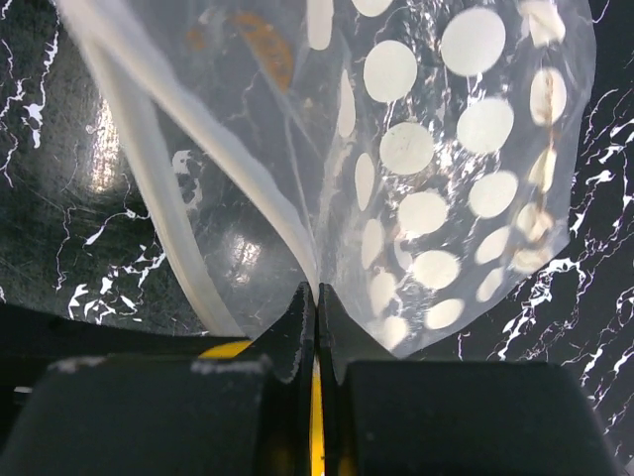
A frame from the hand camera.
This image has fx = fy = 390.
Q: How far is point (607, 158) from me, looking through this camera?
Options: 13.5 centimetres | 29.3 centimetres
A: 29.3 centimetres
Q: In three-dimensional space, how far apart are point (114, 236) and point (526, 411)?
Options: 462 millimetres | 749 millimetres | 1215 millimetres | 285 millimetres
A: 285 millimetres
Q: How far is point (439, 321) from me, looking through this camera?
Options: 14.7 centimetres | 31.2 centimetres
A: 31.2 centimetres
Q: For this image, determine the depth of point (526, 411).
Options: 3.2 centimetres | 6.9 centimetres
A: 3.2 centimetres
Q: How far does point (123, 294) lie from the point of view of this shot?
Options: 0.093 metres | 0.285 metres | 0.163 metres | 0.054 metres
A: 0.285 metres
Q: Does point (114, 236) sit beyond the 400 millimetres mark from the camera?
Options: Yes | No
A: No
